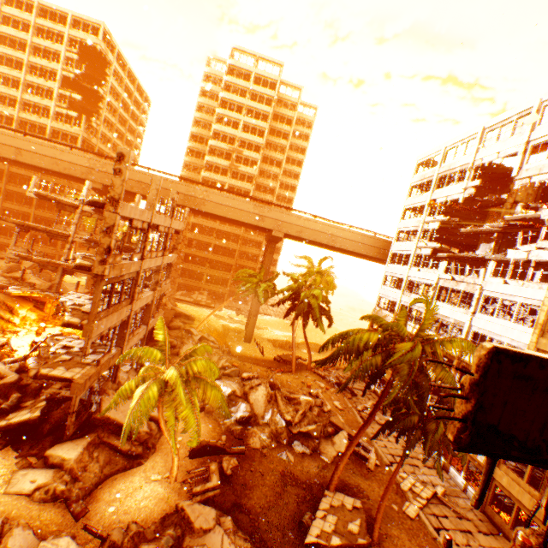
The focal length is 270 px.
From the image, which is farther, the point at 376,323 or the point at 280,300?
the point at 280,300

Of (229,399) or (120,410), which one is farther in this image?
(229,399)

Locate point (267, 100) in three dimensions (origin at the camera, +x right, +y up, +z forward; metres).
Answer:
(-1.28, 34.53, 54.56)

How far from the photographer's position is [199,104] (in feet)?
183

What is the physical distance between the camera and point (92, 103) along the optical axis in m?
56.6

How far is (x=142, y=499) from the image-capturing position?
13.2 metres

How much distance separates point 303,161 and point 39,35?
173ft

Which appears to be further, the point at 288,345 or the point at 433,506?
the point at 288,345

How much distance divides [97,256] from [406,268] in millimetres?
31314

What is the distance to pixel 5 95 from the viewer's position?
1766 inches

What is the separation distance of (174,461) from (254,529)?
17.0 ft

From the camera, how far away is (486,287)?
71.6ft

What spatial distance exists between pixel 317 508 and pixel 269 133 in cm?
6501

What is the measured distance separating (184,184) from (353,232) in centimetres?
2374

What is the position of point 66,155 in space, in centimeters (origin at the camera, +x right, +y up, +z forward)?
(-2532, 1446, 3341)

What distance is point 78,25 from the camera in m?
47.3

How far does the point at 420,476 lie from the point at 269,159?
184ft

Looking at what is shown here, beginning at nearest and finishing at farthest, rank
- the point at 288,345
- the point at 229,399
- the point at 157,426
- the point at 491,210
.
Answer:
the point at 157,426, the point at 229,399, the point at 491,210, the point at 288,345

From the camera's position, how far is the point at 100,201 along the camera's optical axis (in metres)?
12.9

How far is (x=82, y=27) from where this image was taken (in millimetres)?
45219

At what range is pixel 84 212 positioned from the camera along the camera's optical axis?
91.5ft

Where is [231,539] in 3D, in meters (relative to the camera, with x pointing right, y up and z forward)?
(-1.89, -11.80, 12.20)

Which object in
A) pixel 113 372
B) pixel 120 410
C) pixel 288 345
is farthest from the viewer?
pixel 288 345
